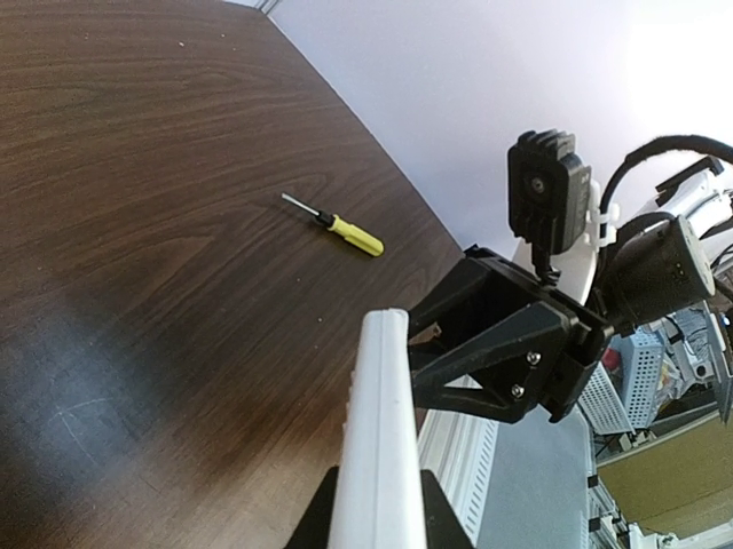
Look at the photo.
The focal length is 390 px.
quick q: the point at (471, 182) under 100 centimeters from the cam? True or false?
True
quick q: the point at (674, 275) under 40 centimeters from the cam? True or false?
True
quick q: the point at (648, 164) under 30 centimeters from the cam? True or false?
False
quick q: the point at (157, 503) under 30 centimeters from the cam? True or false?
True
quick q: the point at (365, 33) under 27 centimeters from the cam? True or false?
False
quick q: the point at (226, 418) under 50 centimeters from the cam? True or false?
True
